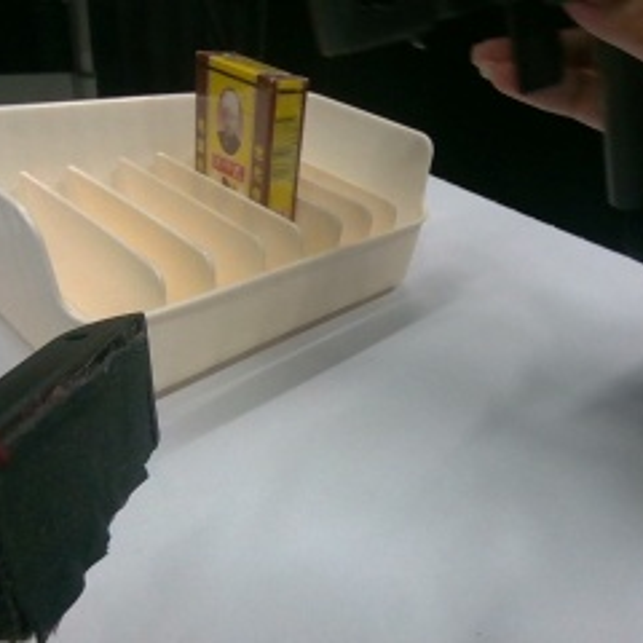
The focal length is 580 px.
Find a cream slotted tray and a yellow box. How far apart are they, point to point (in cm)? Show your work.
Cream slotted tray: at (105, 234), depth ~ 25.0 cm
Yellow box: at (247, 95), depth ~ 28.1 cm
Difference in the image plane ~ 9.0 cm
Depth difference = 28.1 - 25.0 = 3.1 cm
Distance = sqrt(difference in the image plane**2 + depth difference**2) = sqrt(9.0**2 + 3.1**2) = 9.5 cm
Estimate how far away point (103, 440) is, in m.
0.07
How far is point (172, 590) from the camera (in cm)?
18.8
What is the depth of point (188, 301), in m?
0.24
